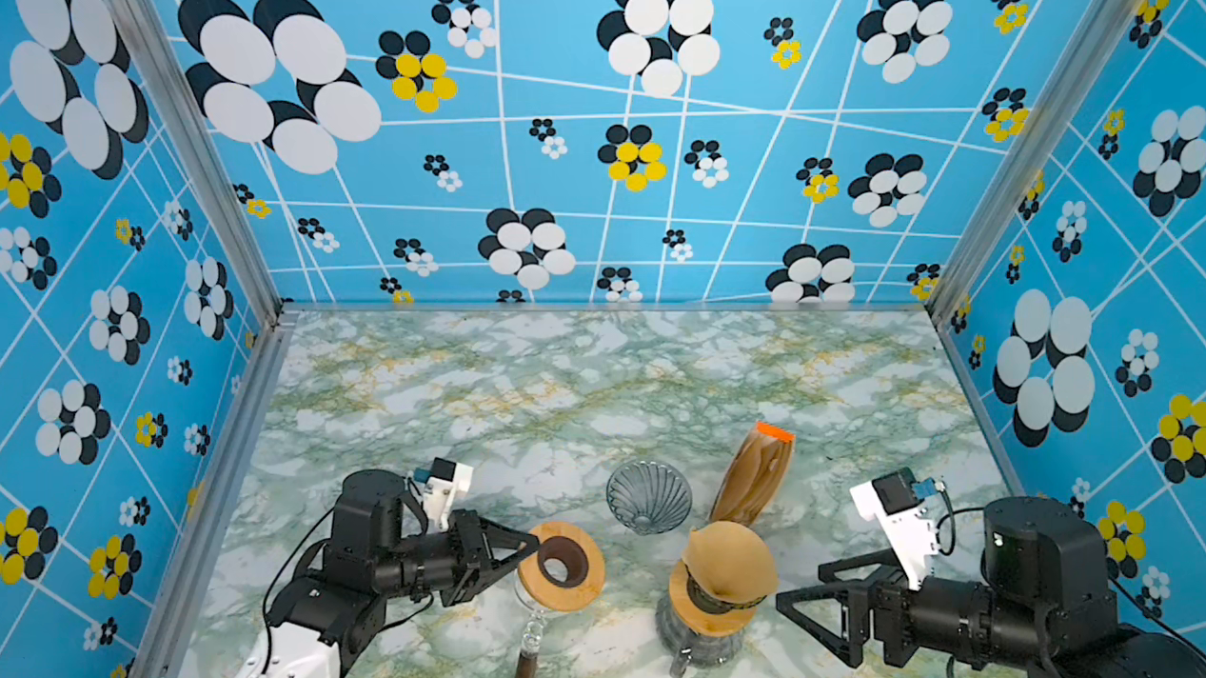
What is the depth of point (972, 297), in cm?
117.7
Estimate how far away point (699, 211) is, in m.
1.121
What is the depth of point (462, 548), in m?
0.684
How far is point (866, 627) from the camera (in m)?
0.546
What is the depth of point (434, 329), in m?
1.196
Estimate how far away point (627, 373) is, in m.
1.142
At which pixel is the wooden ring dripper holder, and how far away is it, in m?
(709, 619), 0.781 m
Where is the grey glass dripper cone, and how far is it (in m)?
(645, 496), 0.952 m
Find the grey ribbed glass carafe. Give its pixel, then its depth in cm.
(688, 645), 79.2 cm
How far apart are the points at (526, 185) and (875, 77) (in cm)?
51.0
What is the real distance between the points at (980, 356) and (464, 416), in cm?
85.8
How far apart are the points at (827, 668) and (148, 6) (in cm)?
116.4
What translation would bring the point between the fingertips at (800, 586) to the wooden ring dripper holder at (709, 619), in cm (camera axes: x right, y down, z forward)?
-5.4, 8.0, 13.8
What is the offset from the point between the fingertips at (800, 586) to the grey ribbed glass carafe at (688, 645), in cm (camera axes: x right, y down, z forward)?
-7.5, 11.3, 14.9
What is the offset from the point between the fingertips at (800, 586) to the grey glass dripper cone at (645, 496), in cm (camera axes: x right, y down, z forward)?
-10.4, -2.6, 31.0
